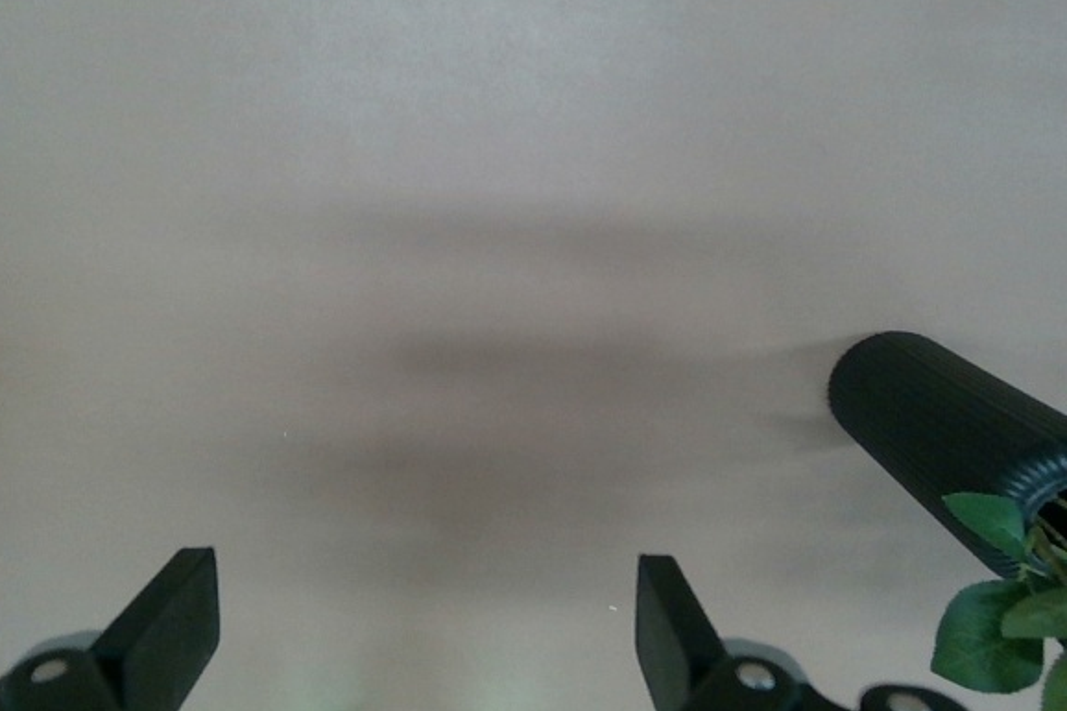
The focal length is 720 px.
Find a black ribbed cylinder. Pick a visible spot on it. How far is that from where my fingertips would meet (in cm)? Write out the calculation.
Where the fingertips would meet: pixel (433, 567), depth: about 16.4 cm
Black ribbed cylinder: pixel (942, 423), depth: about 43.7 cm
Ahead = object depth - fingertip depth = 43.7 - 16.4 = 27.3 cm
Right of the fingertips: about 29.6 cm
Down from the fingertips: about 1.2 cm
Straight-line distance = sqrt(ahead^2 + right^2 + down^2) = sqrt(27.3^2 + 29.6^2 + 1.2^2) = 40.3 cm
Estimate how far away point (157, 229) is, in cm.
54.4
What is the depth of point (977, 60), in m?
0.503
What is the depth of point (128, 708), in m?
0.118
